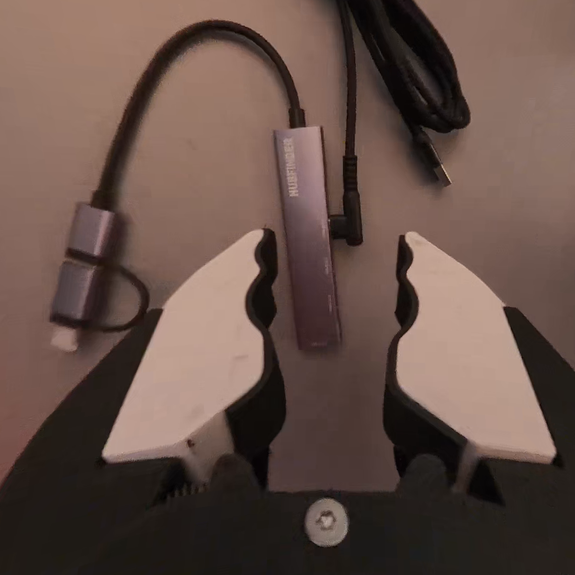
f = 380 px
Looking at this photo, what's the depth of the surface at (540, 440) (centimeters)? 6.0 centimeters
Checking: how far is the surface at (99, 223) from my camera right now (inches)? 6.2 inches
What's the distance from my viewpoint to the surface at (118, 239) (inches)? 6.7 inches
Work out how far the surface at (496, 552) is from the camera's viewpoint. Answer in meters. 0.046 meters
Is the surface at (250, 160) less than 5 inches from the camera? No
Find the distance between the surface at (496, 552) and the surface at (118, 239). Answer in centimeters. 16.6 centimeters
